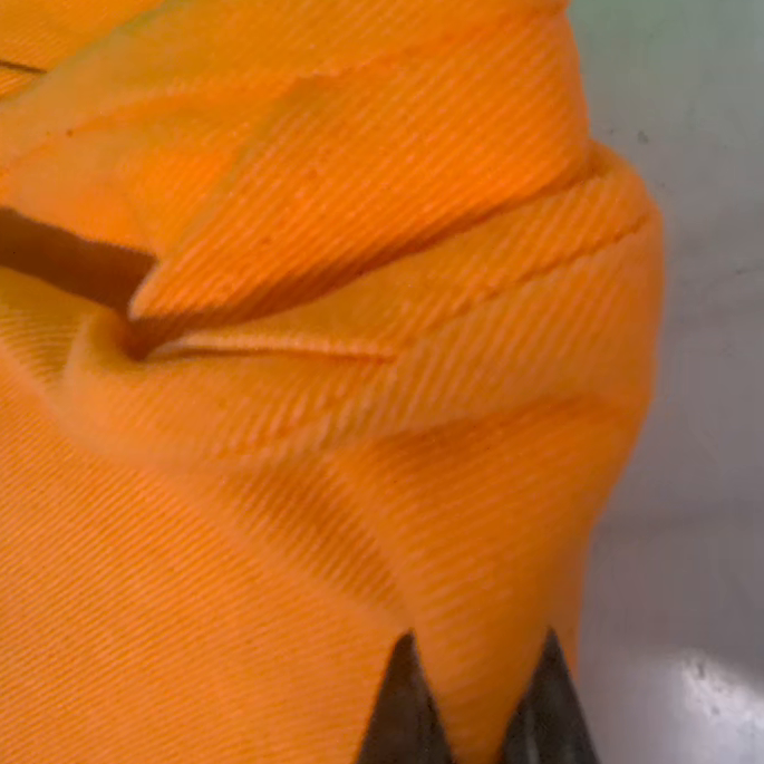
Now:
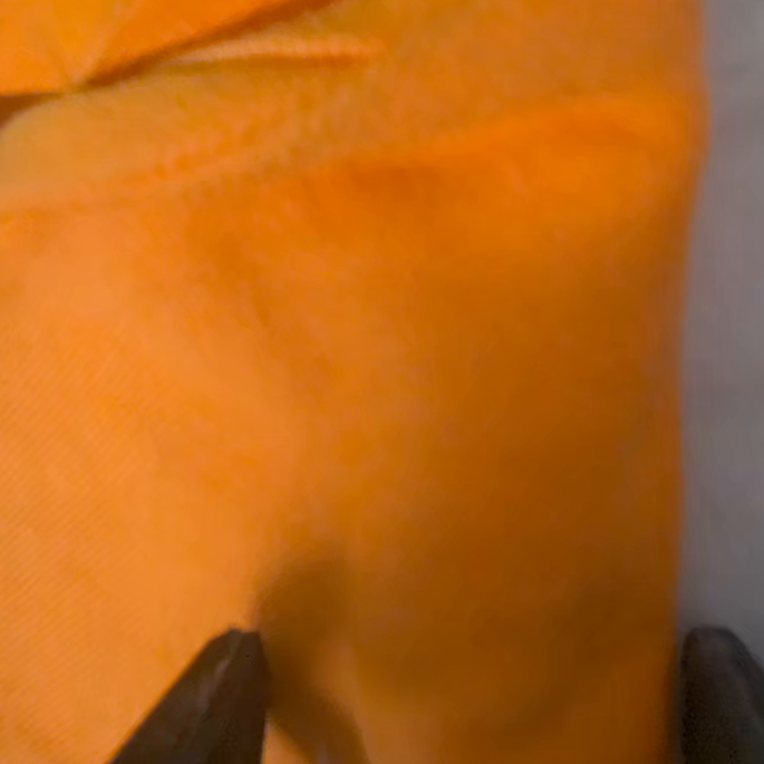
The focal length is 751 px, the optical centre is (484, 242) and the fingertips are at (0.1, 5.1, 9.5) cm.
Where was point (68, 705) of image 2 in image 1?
out of view
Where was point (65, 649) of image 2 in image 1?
[136, 738]
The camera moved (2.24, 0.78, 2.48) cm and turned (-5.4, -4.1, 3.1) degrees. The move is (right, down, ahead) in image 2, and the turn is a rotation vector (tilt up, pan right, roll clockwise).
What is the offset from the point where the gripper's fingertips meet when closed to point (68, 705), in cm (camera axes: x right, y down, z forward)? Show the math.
In image 1: out of view, so can't triangulate
Depth by eye ≈ 12.5 cm
Right of the camera ≈ -6.9 cm
Down from the camera ≈ 7.2 cm
Offset = (right, down, depth) − fingertips = (-6.9, 7.2, 12.5) − (0.1, 5.1, 9.5) = (-7.0, 2.1, 3.0) cm
Is that point where the fingertips would close? no
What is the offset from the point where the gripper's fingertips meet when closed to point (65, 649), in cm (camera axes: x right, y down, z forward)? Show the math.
In image 1: (136, 738)
Lens distortion: small
Without the rotation = (136, 738) rotated by (5.4, 4.1, -3.1) degrees = (239, 645)
Disparity in x = 239 − 65 = 174 px
Pixels from centre = 239 − 484 = -245 px
Depth = (focal length × move right − pixels from centre × move ahead) ÷ disparity = (751 × 2.24 − (-245) × 2.48) ÷ 174 = (1682.24 − (-607.6)) ÷ 174 = 2289.84 ÷ 174 = 13.2 cm
Right of the camera ≈ -7.4 cm
Down from the camera ≈ 6.7 cm
Offset = (right, down, depth) − fingertips = (-7.4, 6.7, 13.2) − (0.1, 5.1, 9.5) = (-7.5, 1.6, 3.7) cm
Is that point where the fingertips would close? no
